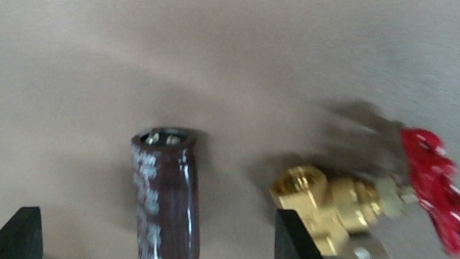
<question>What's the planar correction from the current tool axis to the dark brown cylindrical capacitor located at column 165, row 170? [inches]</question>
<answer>Aligning the claw with the dark brown cylindrical capacitor located at column 165, row 170 in the end effector's frame takes 0.1 in right and 0.9 in up.</answer>
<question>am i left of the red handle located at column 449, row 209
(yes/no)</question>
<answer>yes</answer>
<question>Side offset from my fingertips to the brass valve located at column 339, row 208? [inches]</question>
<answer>Roughly 3.0 in right for the brass valve located at column 339, row 208.</answer>
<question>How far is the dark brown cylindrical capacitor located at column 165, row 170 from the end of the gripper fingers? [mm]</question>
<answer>The fingertips are 24 mm from the dark brown cylindrical capacitor located at column 165, row 170.</answer>
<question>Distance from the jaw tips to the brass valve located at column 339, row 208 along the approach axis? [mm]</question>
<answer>Roughly 5 mm ahead of the tips.</answer>
